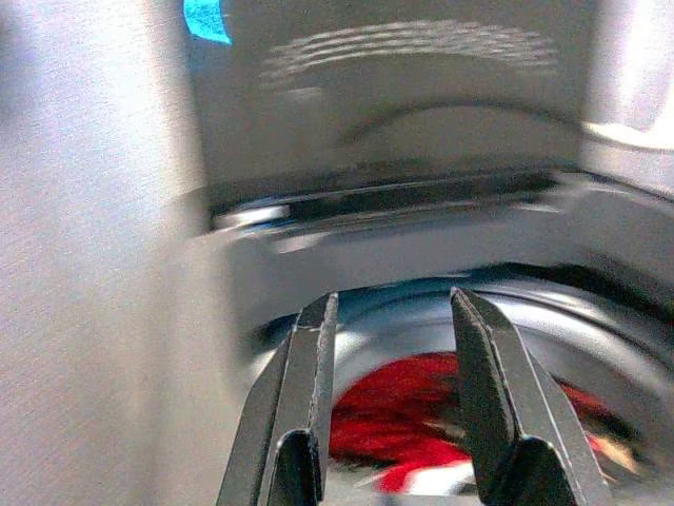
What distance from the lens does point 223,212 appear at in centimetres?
36.9

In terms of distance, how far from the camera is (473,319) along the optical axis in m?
0.091

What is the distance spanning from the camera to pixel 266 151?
36.9 cm

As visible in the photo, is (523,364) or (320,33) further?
(320,33)

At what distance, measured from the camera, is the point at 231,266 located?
0.344m

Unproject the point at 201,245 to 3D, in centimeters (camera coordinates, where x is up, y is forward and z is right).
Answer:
(0.6, 34.8, -11.3)

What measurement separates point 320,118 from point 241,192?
3.74 inches

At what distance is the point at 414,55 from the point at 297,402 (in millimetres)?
380

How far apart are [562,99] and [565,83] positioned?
0.63 inches

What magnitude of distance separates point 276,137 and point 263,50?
0.069 meters

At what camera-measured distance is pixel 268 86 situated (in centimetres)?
34.9

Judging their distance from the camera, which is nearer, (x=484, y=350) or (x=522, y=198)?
(x=484, y=350)

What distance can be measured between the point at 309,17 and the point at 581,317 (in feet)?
1.404

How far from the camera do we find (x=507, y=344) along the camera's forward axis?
83 millimetres

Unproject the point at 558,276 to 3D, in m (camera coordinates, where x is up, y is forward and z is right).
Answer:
(-0.028, 0.490, 0.249)

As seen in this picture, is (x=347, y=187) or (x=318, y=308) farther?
(x=347, y=187)

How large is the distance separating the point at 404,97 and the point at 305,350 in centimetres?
36.3

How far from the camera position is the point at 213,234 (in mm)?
357

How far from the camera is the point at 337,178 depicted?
0.410 m

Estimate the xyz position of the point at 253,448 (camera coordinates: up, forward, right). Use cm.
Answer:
(-3.1, 6.8, -1.4)

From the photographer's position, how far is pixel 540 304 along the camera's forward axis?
49.3cm
